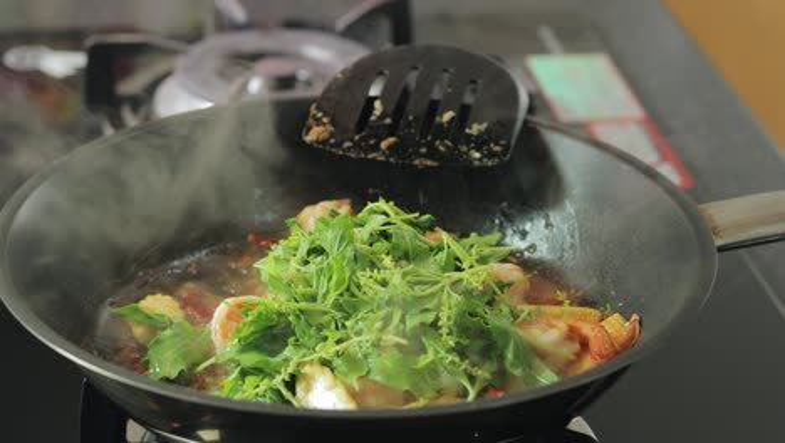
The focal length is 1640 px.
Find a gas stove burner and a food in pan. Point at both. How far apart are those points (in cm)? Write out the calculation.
Gas stove burner: pixel (254, 67), depth: about 95.3 cm
Food in pan: pixel (363, 316), depth: about 65.3 cm
Difference in the image plane: about 14.4 cm
Depth difference = 95.3 - 65.3 = 30.0 cm
Straight-line distance = sqrt(difference in the image plane^2 + depth difference^2) = sqrt(14.4^2 + 30.0^2) = 33.3 cm
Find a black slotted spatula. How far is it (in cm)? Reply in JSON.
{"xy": [420, 108], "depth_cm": 79.2}
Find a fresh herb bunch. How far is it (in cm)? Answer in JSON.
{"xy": [381, 311], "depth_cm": 65.2}
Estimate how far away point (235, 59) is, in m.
0.97
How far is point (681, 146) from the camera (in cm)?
96.0
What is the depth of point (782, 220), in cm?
69.3
